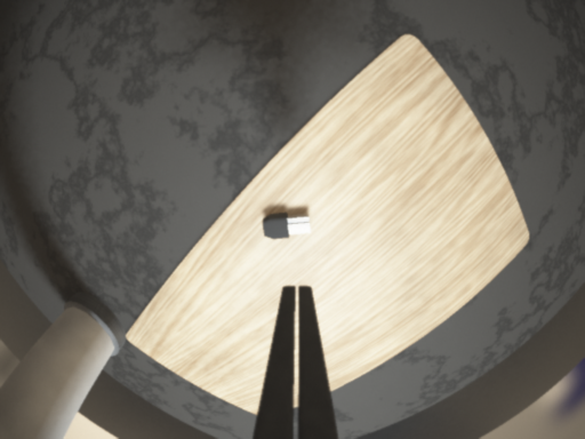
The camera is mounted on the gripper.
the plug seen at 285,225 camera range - 17 cm.
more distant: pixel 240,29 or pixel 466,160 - Pixel 466,160.
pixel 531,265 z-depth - 20 cm.
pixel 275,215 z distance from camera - 18 cm.
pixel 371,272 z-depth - 20 cm.
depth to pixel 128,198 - 19 cm.
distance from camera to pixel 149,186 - 18 cm.
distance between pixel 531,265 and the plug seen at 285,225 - 28 cm.
